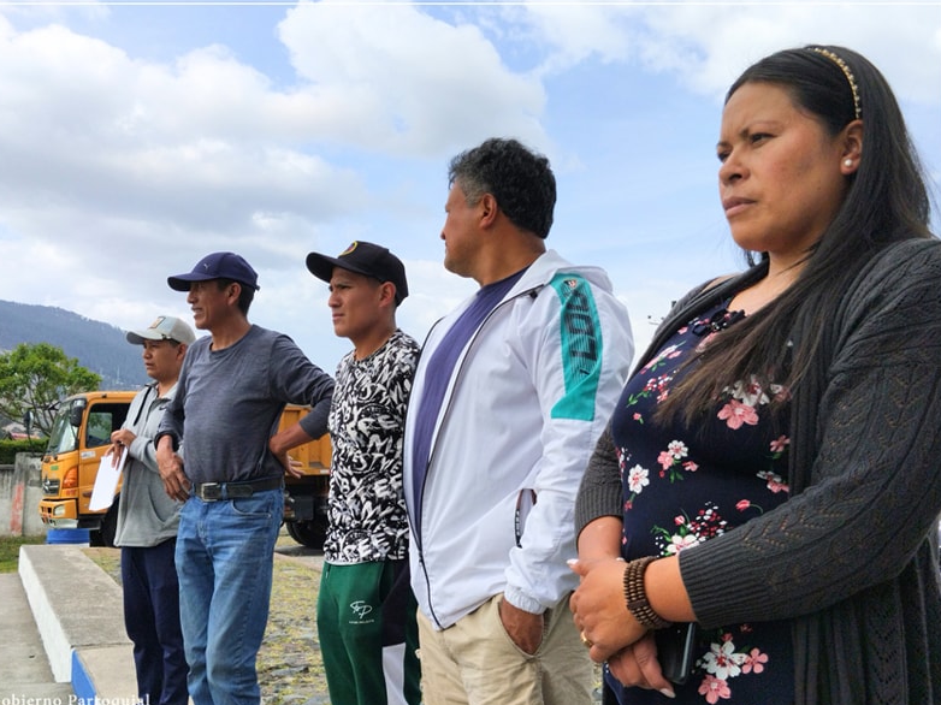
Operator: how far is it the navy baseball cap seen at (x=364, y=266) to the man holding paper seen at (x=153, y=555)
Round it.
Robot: around 1.4 m
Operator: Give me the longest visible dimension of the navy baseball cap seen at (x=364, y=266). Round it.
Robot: around 0.3 m
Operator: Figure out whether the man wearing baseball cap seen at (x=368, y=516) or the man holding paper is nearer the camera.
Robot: the man wearing baseball cap
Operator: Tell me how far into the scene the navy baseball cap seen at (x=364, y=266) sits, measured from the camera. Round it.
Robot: around 3.6 m
